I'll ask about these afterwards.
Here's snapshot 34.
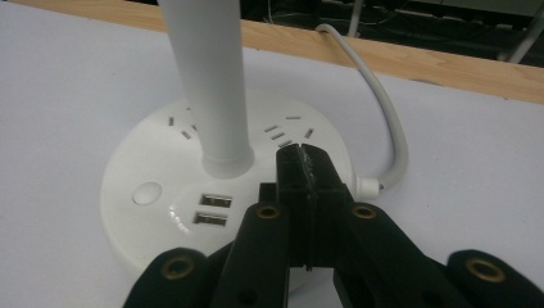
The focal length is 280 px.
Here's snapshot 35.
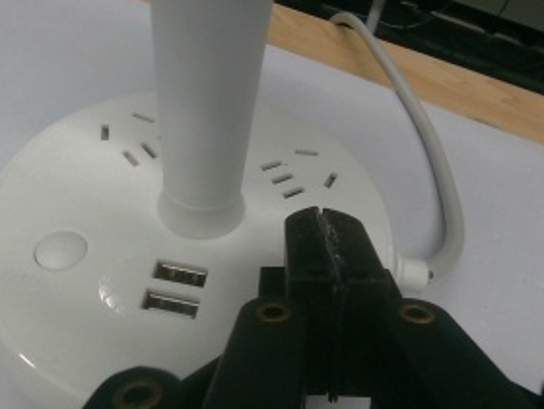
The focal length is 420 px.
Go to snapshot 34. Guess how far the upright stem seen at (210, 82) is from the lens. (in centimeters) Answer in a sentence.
From where the picture was taken, the upright stem seen at (210, 82) is about 8.9 centimetres away.
